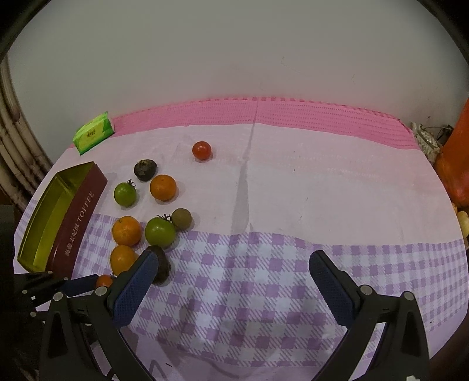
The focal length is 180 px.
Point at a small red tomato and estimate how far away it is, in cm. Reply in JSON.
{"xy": [201, 150], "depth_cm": 27.4}
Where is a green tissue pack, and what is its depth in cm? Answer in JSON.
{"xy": [96, 130], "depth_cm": 38.3}
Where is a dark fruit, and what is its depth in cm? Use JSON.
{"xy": [145, 168], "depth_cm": 26.5}
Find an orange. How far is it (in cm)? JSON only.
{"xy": [163, 187], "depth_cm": 22.7}
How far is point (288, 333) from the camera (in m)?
0.128
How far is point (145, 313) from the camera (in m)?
0.150
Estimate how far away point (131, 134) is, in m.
0.397
